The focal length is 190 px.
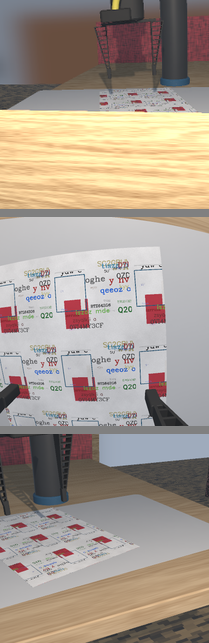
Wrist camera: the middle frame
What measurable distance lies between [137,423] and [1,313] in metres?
0.21

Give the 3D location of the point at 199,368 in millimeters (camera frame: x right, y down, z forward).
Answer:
(106, 54, 192)

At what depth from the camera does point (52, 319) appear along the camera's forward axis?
7.92 inches

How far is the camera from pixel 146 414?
202 millimetres

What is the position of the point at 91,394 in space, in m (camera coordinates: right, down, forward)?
(-0.015, 0.082, 0.205)

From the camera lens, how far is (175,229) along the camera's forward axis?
0.594 ft

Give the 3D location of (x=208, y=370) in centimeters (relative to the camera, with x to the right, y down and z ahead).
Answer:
(11.9, 5.7, 19.1)

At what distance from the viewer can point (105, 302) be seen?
0.20 meters

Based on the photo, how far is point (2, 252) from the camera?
7.89 inches

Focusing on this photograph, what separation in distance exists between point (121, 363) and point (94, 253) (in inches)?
4.70

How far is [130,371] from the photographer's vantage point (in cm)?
19.9

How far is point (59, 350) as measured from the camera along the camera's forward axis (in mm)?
204

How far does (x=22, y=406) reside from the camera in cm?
21.6

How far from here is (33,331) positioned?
0.671 ft
